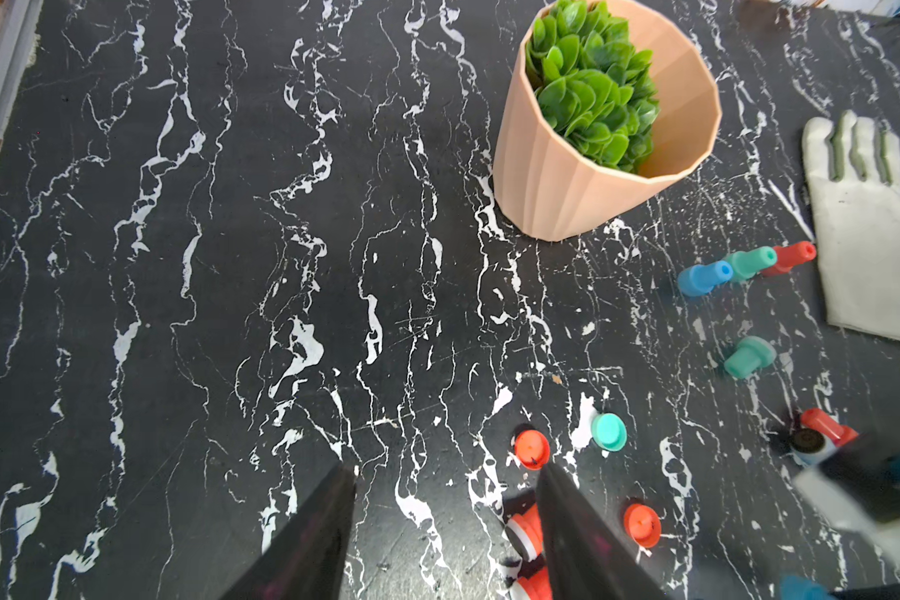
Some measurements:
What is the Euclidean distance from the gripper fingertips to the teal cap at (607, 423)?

Around 22.0 cm

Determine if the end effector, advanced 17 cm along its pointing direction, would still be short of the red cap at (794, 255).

Yes

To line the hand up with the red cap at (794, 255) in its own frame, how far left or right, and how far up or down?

31.8 cm right, 2.2 cm down

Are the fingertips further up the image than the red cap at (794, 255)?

No

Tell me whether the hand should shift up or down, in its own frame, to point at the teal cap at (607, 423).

Down

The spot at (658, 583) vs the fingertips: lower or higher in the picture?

Lower

